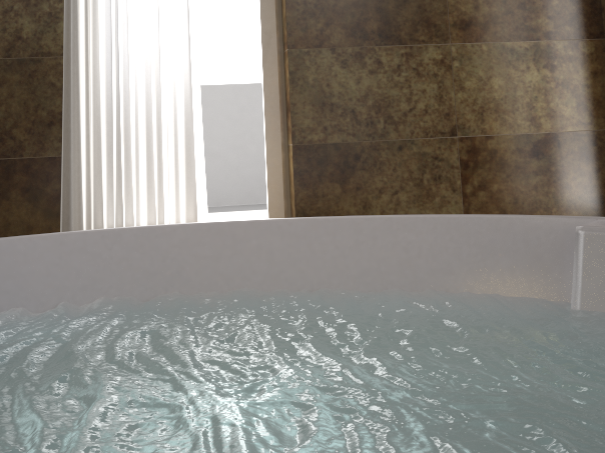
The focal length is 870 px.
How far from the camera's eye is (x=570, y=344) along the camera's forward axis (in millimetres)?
1266

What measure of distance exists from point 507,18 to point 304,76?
840 millimetres

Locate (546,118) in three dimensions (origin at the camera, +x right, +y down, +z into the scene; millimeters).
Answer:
(945, -411, 3361)

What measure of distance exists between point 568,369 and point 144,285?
91cm

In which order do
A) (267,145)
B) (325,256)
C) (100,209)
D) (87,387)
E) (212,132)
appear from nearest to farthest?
(87,387) → (325,256) → (100,209) → (267,145) → (212,132)

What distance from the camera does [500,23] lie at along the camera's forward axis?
3.30 m

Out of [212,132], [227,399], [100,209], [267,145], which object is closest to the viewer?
[227,399]

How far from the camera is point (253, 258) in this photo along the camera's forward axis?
1827mm

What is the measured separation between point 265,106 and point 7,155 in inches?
37.5

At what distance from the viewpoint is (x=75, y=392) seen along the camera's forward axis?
44.7 inches

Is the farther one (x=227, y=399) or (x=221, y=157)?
(x=221, y=157)

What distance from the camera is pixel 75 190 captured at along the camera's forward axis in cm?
307

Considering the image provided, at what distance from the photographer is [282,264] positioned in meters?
1.82

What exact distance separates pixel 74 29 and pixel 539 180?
1833 mm

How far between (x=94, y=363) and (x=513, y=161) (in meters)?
2.40

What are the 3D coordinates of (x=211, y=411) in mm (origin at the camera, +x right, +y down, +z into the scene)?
(-98, 192, 1007)

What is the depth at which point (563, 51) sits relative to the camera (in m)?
3.35

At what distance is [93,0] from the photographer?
9.95 feet

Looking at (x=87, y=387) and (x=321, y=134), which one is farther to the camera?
(x=321, y=134)

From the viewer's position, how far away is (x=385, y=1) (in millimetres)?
3231

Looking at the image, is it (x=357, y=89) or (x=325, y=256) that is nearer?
(x=325, y=256)

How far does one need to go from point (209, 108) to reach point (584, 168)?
2.93m

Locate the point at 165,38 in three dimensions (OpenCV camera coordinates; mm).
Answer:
(-501, -673, 3101)
